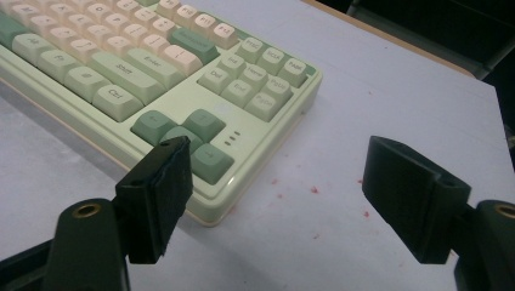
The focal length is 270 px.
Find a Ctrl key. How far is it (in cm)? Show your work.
Position in the image: (114, 101)
Edge pixels: (99, 91), (132, 113)
Size in pixels = √((132 − 99)² + (113 − 91)²) = 40 px
Real size ≈ 2.2 cm
Distance = focal length × real size / size in pixels = 270 × 2.2 / 40 = 14.8 cm
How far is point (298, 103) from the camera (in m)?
0.188
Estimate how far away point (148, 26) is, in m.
0.203
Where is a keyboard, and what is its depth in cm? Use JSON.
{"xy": [142, 70], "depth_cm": 17.3}
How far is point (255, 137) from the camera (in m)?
0.160
